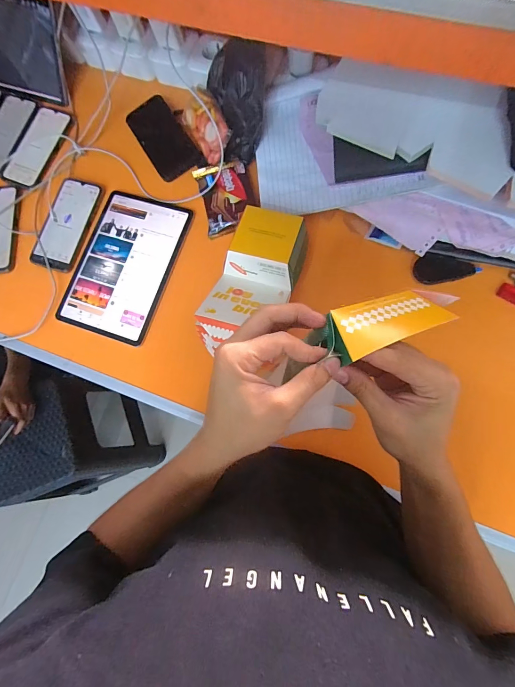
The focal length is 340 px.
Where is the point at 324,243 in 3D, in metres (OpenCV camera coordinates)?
(0.108, -0.161, 0.550)

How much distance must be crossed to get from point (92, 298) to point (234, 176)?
0.32 metres

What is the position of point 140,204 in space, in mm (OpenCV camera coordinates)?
(-205, -243, 600)

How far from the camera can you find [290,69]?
55.2 centimetres

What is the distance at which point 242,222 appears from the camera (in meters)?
0.51

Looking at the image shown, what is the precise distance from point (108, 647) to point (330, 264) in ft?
1.67

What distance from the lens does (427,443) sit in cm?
26.5

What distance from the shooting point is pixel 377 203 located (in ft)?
1.70

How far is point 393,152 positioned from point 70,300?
0.55m

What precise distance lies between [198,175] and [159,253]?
0.507 feet

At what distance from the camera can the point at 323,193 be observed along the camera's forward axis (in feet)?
1.77

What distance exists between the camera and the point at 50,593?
9.95 inches

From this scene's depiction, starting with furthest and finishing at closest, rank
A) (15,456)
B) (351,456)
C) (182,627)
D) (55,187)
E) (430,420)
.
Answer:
(15,456), (55,187), (351,456), (430,420), (182,627)

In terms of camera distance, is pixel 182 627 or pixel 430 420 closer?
pixel 182 627

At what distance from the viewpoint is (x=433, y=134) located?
1.479 ft

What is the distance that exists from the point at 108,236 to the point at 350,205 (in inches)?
16.10

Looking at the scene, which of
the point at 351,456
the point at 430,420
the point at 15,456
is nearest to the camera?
the point at 430,420

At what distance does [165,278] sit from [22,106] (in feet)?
1.48

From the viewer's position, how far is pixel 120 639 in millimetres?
183

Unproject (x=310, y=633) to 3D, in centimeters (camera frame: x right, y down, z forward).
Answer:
(2.7, 15.0, 17.7)

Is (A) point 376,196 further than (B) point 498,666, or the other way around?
(A) point 376,196

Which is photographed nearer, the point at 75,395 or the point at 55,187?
the point at 55,187

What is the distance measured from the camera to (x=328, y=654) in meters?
0.17
